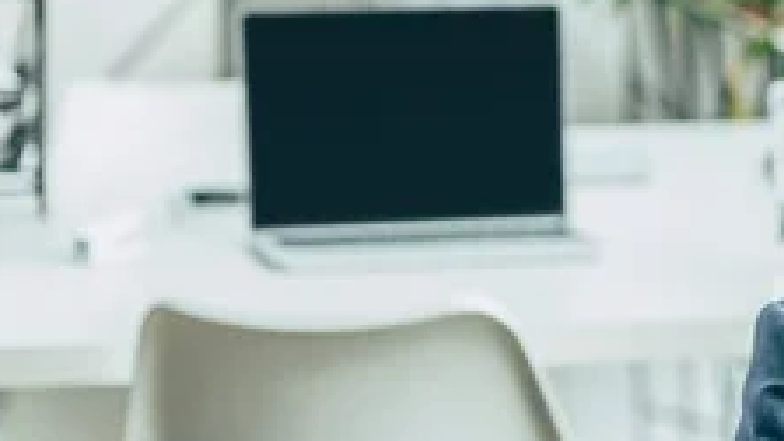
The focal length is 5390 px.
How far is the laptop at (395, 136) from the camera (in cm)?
507.0
